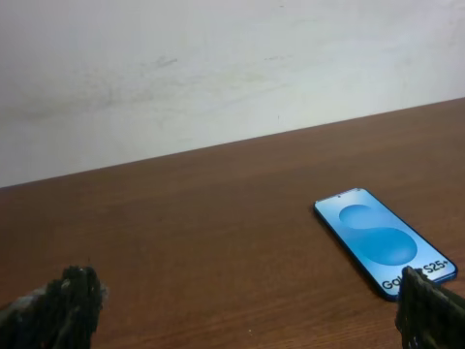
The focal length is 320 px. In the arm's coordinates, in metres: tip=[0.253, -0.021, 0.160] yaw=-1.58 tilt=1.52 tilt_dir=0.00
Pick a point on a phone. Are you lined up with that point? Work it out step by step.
Phone: pixel (385, 245)
Where the gripper would land if lowered straight down: below the image
Offset right in the image ~ 0.108 m
Offset up in the image ~ 0.178 m
Image right, in the arm's axes = (cos(yaw), sin(yaw)) = (cos(-1.58), sin(-1.58)) = (-0.009, -1.000)
Image up, in the arm's axes = (-sin(yaw), cos(yaw)) = (1.000, -0.009)
Move = offset right * image right + offset up * image up = 0.108 * (-0.009, -1.000) + 0.178 * (1.000, -0.009) = (0.177, -0.110) m
Goal = tip + move = (0.253, -0.021) + (0.177, -0.110) = (0.430, -0.131) m
Distance to move = sqrt(0.177**2 + (-0.110)**2) = 0.208 m
Lined up (within 0.02 m)? 0.208 >= 0.02, so no
